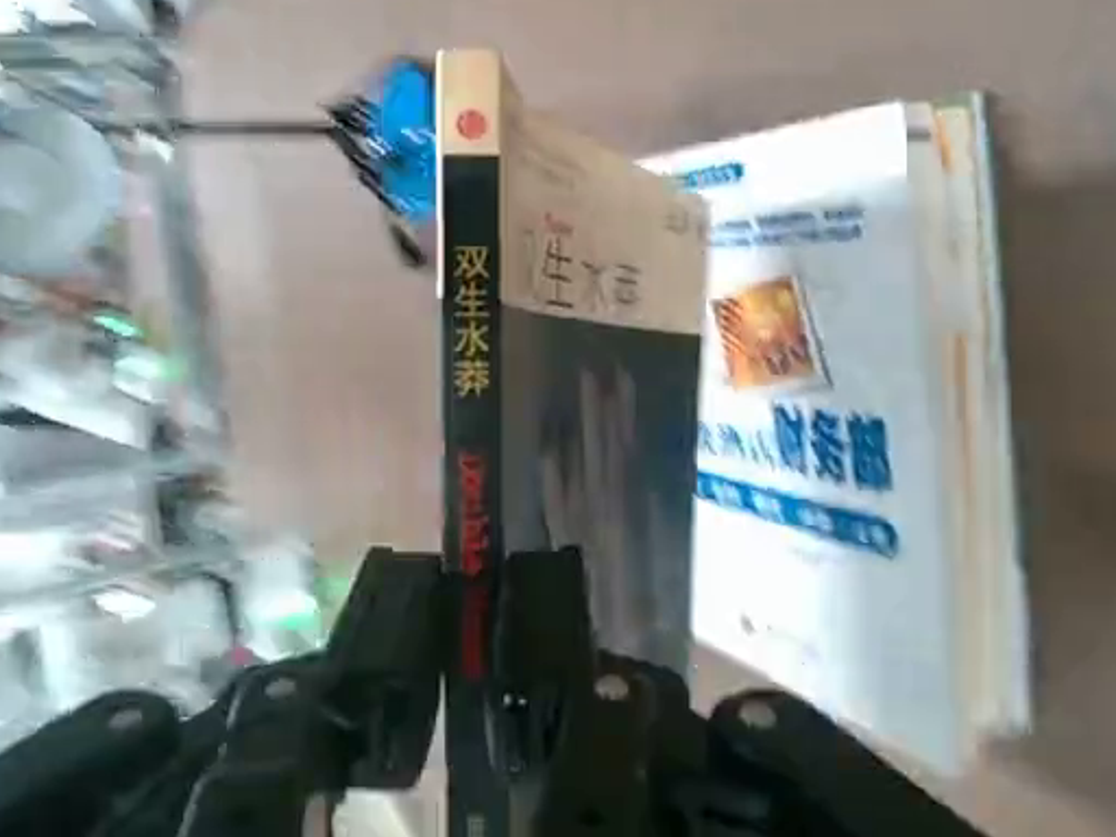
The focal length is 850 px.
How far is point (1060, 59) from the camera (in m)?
0.274
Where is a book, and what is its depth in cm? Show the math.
Pixel: (855, 513)
Edge pixels: (813, 120), (879, 742)
Size in pixels = √((879 - 813)² + (742 - 120)²) = 625 px
True size ≈ 24.2 cm
Distance = focal length · true size / size in pixels = 850 · 24.2 / 625 = 32.9 cm
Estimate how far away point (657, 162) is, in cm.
39.2
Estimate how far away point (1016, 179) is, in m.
0.292
